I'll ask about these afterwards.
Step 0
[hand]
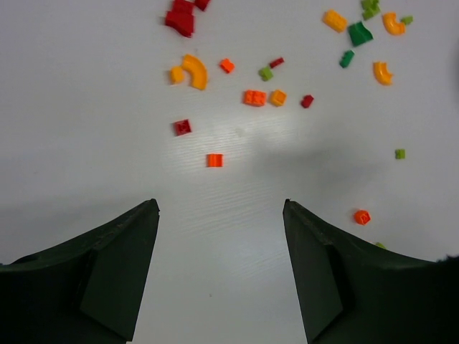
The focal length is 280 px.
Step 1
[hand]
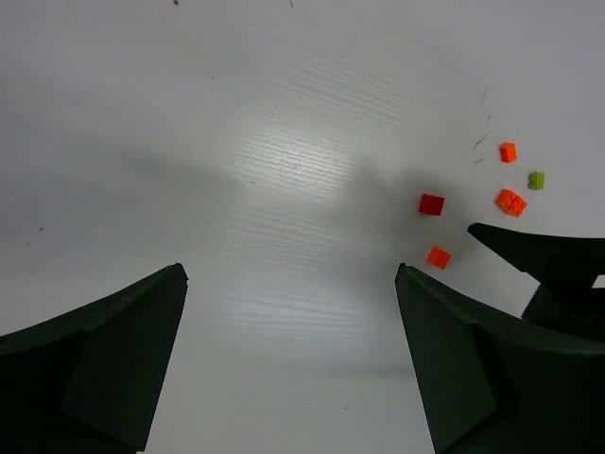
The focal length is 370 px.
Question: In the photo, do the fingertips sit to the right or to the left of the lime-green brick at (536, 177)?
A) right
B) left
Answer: B

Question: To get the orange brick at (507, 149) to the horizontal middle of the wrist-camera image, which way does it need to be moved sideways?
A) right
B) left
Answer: B

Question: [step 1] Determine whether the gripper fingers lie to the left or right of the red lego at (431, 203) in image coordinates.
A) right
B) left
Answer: B

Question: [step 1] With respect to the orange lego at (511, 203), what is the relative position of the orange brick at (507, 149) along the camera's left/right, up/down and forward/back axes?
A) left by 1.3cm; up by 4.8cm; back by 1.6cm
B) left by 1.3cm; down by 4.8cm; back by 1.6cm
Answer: A

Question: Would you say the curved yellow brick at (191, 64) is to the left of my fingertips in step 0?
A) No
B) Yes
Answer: B

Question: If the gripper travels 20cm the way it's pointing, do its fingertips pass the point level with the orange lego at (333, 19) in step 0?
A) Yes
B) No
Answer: B

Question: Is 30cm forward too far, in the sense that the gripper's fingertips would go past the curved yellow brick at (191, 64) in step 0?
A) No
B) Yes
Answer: B

